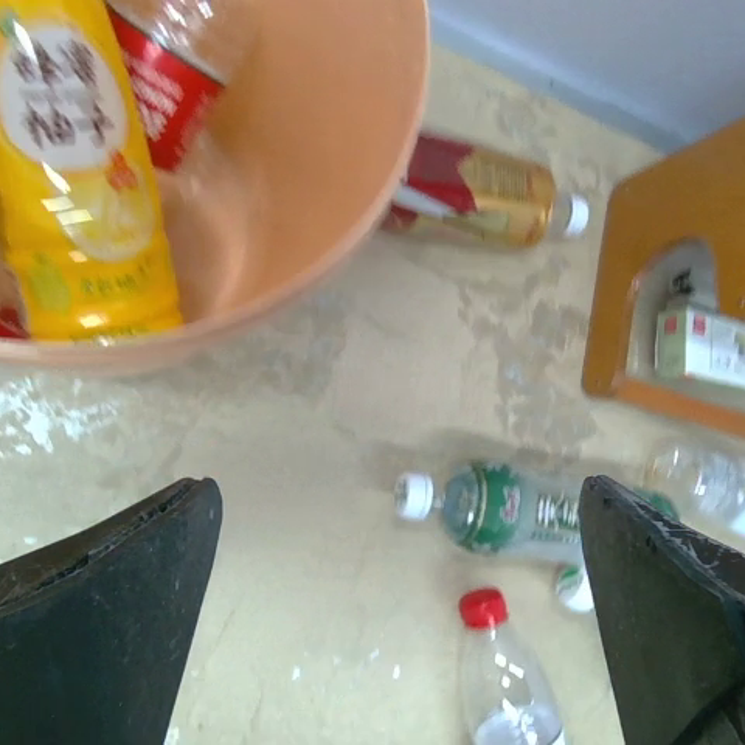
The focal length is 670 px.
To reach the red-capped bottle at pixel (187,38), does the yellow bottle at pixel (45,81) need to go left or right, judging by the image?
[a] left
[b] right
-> [b]
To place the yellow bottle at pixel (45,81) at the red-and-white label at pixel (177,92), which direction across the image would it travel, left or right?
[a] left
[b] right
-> [b]
